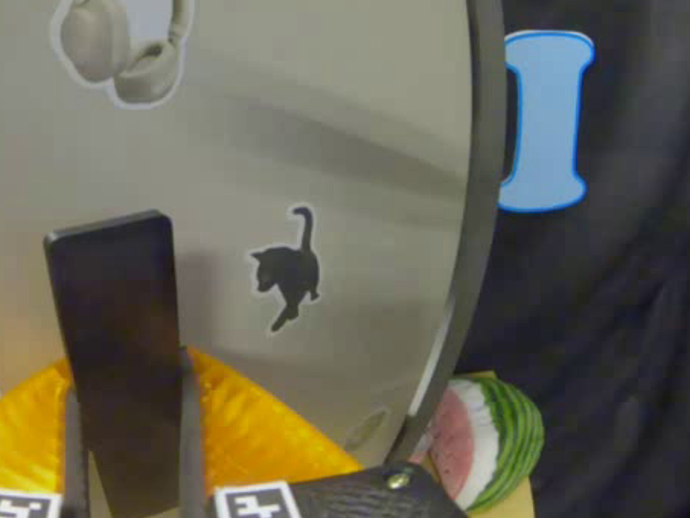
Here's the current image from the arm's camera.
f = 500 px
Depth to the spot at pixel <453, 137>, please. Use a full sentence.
Relative to the camera, the spot at pixel <453, 137> sits at a depth of 19.1 cm.
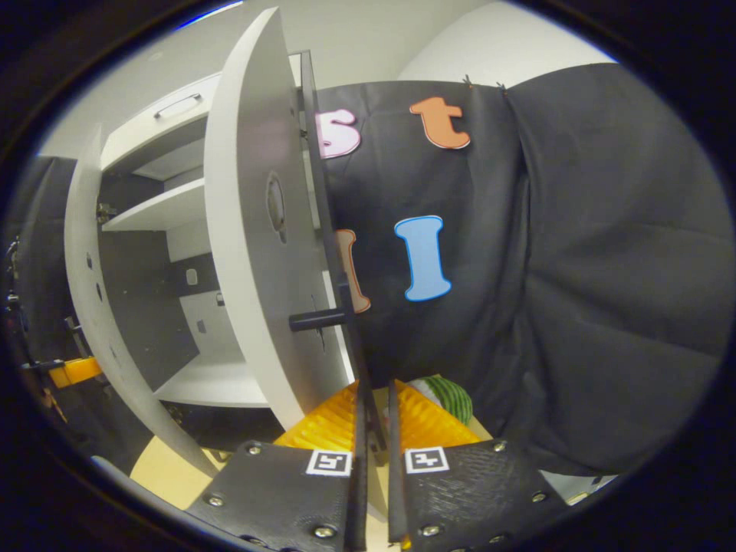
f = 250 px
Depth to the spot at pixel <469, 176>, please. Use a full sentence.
Relative to the camera, the spot at pixel <469, 176> sits at a depth of 49.3 cm.
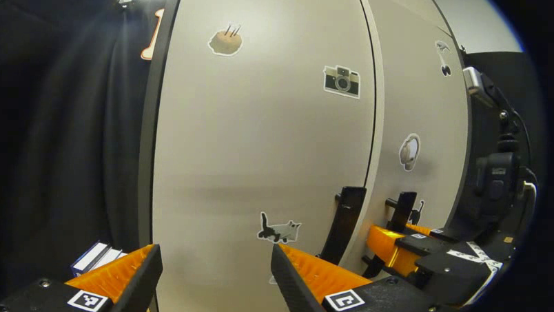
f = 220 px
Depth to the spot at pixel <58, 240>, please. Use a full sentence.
Relative to the camera, the spot at pixel <58, 240> sits at a depth of 43.8 cm.
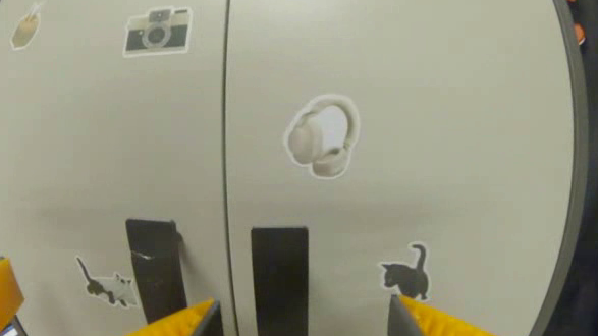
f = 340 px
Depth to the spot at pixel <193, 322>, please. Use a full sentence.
Relative to the camera, the spot at pixel <193, 322> sits at a depth of 12.2 cm.
